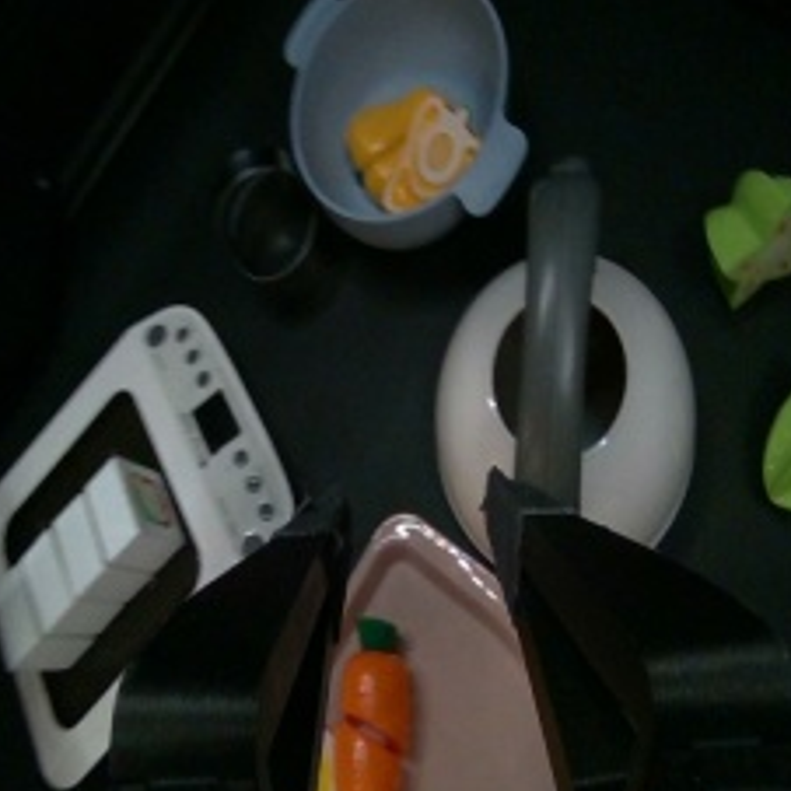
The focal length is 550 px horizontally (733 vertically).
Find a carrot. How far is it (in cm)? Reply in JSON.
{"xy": [372, 736], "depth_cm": 24.6}
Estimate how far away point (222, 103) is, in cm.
39.4
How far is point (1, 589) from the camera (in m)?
0.281
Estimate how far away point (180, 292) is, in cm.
36.9
